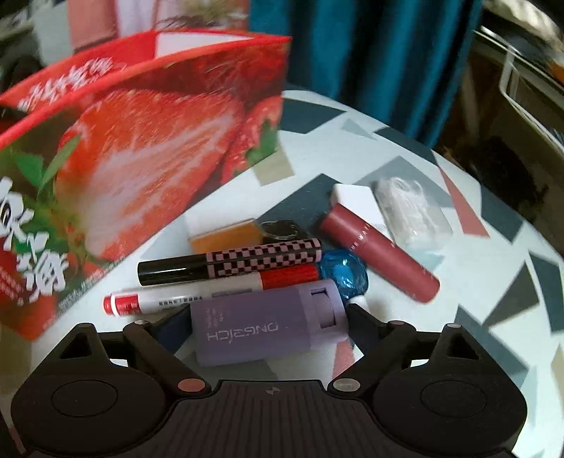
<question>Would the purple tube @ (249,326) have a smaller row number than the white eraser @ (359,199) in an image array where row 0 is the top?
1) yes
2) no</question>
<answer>2) no</answer>
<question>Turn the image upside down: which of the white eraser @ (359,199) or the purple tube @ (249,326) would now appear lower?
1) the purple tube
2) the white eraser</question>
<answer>2) the white eraser</answer>
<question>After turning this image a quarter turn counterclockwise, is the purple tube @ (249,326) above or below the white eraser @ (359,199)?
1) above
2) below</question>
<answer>2) below</answer>
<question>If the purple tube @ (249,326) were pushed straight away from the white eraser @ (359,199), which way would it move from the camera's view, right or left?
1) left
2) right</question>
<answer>1) left</answer>
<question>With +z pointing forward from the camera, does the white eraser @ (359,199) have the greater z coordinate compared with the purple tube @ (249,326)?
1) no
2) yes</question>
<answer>2) yes</answer>
